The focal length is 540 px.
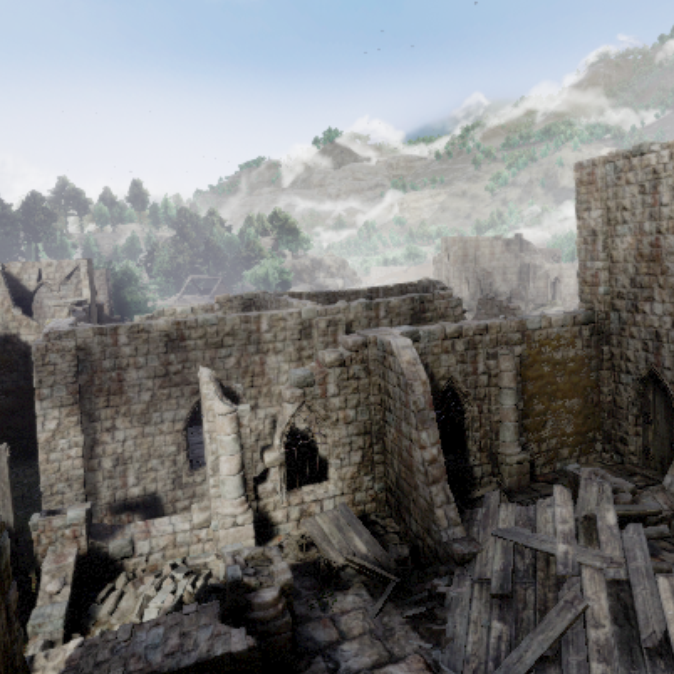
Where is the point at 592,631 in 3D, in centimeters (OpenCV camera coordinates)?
(522, 595, 1136)

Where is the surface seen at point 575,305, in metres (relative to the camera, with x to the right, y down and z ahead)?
(33.31, -4.44, 73.94)

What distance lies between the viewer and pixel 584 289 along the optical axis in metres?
21.5

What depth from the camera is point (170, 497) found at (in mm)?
20041

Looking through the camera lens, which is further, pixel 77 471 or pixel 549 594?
pixel 77 471

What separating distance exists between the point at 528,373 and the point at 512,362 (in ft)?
4.46

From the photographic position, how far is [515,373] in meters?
19.4

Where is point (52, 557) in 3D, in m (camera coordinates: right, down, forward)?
(-7.46, 5.75, 14.80)

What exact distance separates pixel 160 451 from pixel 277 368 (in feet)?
16.8

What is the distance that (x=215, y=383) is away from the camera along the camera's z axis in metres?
16.2

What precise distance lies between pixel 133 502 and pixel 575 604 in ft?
47.6

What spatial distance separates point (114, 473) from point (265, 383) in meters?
6.03

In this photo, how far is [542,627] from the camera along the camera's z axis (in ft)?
38.3

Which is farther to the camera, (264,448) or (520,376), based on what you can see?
(520,376)

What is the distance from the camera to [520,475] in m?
19.6

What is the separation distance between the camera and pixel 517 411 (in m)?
19.6

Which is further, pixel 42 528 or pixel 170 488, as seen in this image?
pixel 170 488

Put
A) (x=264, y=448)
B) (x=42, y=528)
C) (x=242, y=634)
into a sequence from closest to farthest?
(x=242, y=634)
(x=42, y=528)
(x=264, y=448)

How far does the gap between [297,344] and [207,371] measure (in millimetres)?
5345

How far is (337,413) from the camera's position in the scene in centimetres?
1783

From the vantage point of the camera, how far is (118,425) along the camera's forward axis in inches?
754

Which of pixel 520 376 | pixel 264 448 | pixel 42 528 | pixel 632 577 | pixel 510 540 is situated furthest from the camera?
pixel 520 376

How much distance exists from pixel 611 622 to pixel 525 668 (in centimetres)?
203
